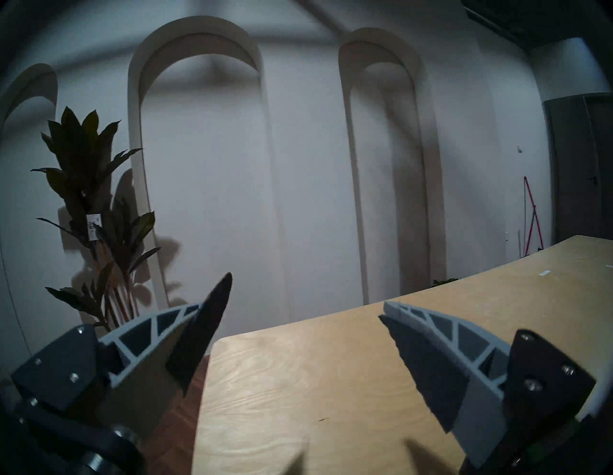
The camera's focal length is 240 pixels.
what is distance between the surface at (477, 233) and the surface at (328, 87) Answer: I get 173 cm.
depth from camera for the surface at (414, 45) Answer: Around 157 cm.
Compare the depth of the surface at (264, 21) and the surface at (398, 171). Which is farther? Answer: It's the surface at (398, 171).
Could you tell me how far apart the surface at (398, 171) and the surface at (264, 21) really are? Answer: I get 143 cm.
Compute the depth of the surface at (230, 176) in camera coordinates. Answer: Estimated at 148 cm.
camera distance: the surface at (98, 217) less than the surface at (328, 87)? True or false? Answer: True.
